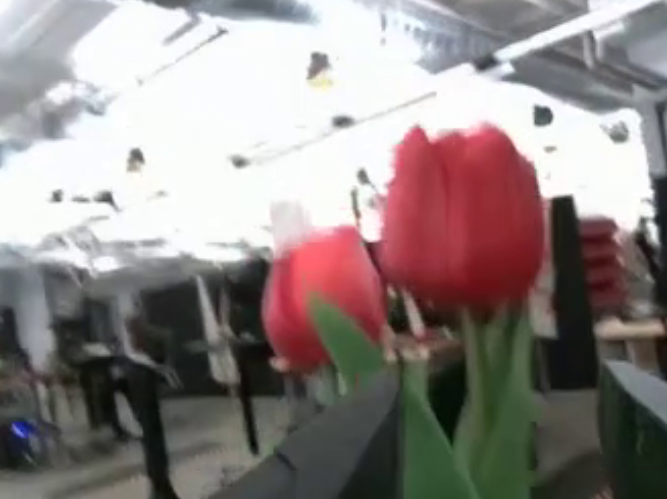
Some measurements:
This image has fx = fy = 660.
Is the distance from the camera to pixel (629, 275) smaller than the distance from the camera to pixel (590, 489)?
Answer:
No.
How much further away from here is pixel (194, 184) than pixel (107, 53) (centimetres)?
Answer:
Looks like 98 cm.
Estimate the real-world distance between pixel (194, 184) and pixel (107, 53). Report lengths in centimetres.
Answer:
Around 127 cm, point to point.
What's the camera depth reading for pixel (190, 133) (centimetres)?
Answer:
Close to 546 cm.
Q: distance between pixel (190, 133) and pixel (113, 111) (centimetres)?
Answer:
Approximately 59 cm.
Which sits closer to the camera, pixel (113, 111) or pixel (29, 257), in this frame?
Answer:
That would be pixel (113, 111).
